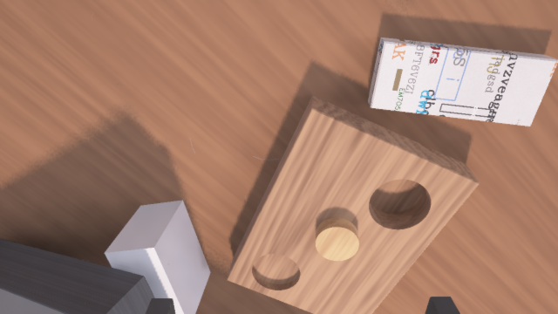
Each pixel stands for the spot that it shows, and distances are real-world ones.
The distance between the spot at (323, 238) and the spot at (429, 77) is 10 centimeters.
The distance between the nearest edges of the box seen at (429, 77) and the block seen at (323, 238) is 1 centimeter.
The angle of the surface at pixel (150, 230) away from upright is 0°.
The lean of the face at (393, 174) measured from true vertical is 90°.
